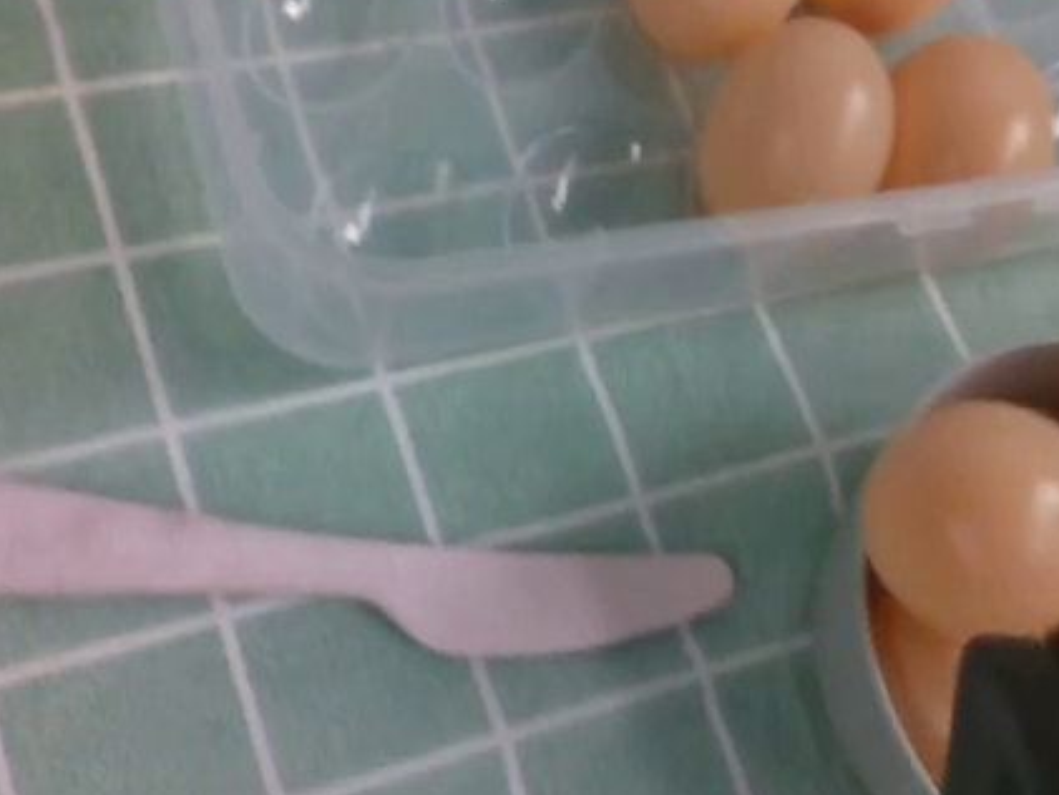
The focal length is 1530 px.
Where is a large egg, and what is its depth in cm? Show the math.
Position in the image: (801, 111)
Endpoints: (705, 123), (892, 98)
Size in pixels = sqrt((892 - 705)**2 + (123 - 98)**2) = 189 px
Real size ~ 4.1 cm
Depth = focal length * real size / size in pixels = 1530 * 4.1 / 189 = 33.2 cm
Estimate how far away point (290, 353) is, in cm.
31.8
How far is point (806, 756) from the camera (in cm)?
31.5
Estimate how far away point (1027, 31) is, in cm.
39.5
